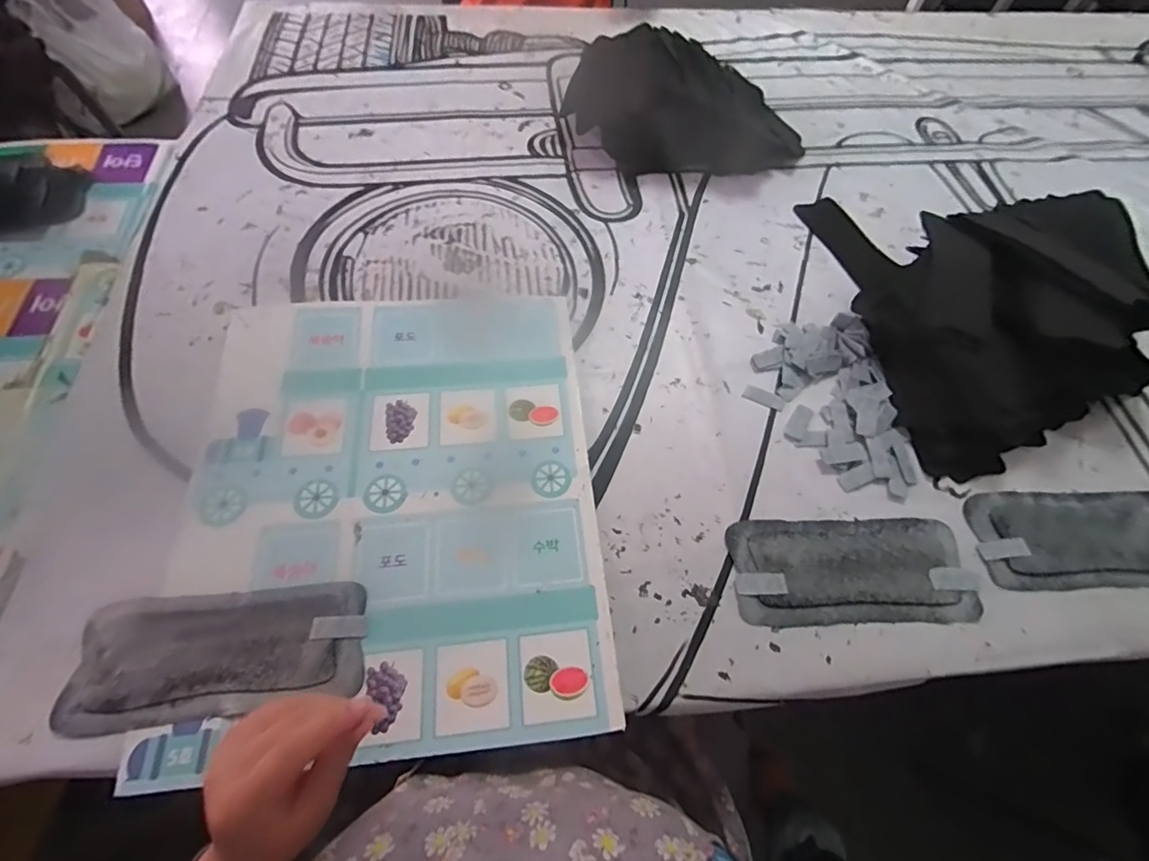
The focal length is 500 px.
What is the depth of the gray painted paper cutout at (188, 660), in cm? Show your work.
Edge pixels: (71, 674), (366, 632)
Actual size ≈ 24.9 cm
Apparent size = √((366 − 71)² + (674 − 632)²) = 298 px
Distance from the camera = focal length × actual size ÷ apparent size = 500 × 24.9 ÷ 298 = 41.8 cm
